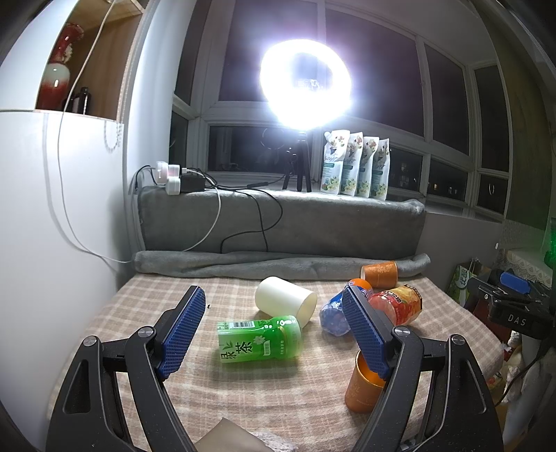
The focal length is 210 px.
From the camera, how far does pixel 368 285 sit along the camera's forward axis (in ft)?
1.275

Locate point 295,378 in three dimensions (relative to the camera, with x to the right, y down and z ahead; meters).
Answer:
(0.030, 0.205, 0.247)

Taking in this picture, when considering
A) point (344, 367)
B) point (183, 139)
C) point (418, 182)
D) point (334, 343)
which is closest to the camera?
point (344, 367)

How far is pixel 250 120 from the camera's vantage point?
3.666 feet

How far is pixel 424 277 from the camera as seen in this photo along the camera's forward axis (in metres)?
0.513

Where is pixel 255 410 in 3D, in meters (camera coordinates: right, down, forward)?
(-0.022, 0.218, 0.192)

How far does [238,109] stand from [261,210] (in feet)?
2.935

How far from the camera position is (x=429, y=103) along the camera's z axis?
110.3 cm

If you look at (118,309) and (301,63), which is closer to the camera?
(118,309)

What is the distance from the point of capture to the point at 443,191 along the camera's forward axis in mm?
1348

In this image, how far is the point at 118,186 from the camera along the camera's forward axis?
1.453 ft

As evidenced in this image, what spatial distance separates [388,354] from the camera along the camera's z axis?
6.5cm

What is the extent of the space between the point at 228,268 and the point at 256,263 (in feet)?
0.224

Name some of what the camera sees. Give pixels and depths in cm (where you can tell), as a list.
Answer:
- orange cup [379, 273]: 45.8 cm
- green tea bottle [259, 337]: 26.1 cm
- cream cup [285, 301]: 33.8 cm
- white wall [45, 243]

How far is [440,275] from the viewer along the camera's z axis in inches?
24.87

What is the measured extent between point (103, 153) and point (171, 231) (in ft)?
0.892

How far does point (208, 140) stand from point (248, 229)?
89.9cm

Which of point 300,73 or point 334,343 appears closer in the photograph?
point 334,343
